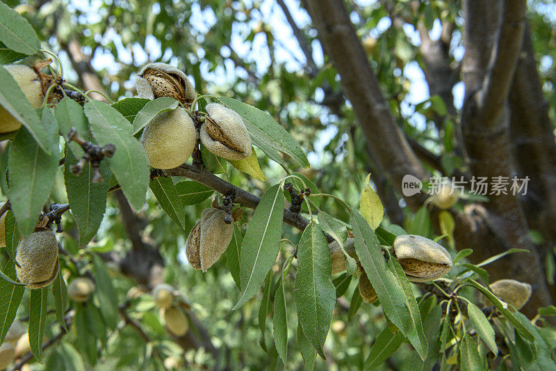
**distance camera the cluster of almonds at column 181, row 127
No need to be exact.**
14 inches

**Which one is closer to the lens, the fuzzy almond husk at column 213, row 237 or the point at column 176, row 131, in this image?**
The point at column 176, row 131

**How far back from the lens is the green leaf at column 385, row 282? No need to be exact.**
15 inches

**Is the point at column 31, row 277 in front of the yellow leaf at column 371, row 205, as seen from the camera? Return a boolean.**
True

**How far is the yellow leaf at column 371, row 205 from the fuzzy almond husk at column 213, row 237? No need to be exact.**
4 inches

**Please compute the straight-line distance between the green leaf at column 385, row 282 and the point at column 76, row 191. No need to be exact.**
7 inches

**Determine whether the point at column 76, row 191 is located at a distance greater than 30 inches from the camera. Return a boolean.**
False

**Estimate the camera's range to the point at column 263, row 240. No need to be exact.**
14 inches

